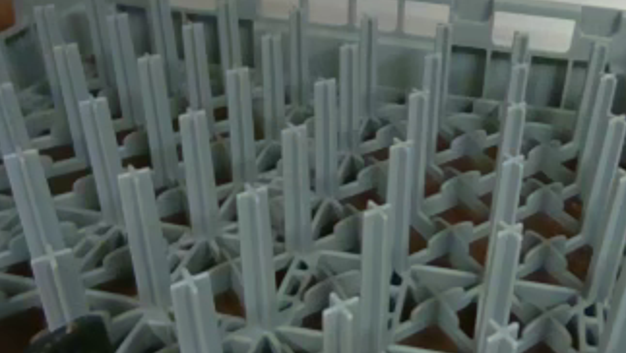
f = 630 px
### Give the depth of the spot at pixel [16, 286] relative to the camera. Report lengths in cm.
34.2 cm

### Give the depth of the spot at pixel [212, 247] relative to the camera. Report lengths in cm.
36.3 cm

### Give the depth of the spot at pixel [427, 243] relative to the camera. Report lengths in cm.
36.7 cm

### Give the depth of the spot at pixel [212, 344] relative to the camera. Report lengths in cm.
26.0 cm

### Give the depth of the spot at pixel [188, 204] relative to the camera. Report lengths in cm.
37.2 cm

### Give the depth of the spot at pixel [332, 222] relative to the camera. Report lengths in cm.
39.5 cm

